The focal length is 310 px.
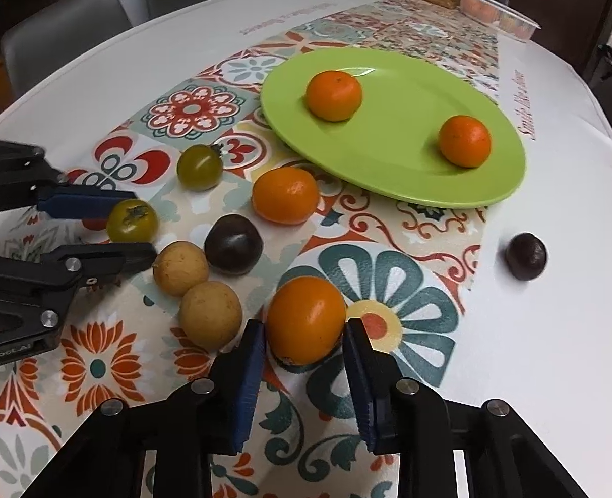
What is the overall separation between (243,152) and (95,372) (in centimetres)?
16.2

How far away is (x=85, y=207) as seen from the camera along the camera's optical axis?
0.131 meters

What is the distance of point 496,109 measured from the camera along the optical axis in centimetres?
23.3

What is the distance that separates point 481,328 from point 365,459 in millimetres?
89

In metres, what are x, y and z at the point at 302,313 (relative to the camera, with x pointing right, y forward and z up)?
(-0.001, 0.114, -0.024)

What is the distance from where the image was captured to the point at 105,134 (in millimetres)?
213

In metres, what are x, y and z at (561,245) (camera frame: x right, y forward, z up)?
(0.195, 0.178, 0.001)

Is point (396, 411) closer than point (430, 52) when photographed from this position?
Yes

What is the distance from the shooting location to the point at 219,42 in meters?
0.323

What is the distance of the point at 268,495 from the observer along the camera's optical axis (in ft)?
0.319

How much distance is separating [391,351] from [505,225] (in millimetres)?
127

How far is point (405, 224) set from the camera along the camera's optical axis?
176 mm

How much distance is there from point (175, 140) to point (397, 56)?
239mm

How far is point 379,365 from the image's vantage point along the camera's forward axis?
9.0 cm

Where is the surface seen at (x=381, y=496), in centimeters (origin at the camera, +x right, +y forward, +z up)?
(3.2, 9.8, -10.6)

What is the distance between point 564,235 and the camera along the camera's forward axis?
0.184m

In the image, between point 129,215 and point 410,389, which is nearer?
point 410,389

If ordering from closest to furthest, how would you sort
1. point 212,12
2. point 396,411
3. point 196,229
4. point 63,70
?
1. point 396,411
2. point 196,229
3. point 63,70
4. point 212,12

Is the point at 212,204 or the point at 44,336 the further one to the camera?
the point at 212,204

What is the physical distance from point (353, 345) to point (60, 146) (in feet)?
0.950

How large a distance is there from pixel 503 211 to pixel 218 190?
19.5 centimetres

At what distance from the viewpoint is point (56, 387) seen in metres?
0.108

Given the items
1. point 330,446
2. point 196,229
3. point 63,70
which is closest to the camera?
point 330,446
